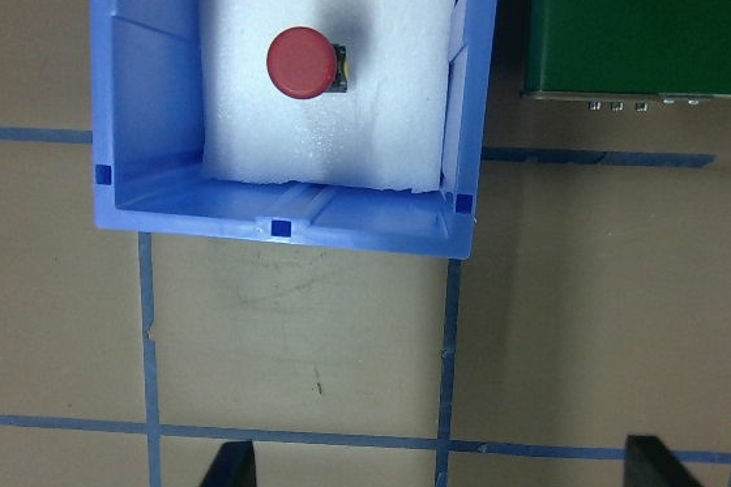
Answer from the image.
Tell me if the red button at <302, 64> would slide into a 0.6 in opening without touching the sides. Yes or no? no
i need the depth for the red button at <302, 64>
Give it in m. 0.329 m
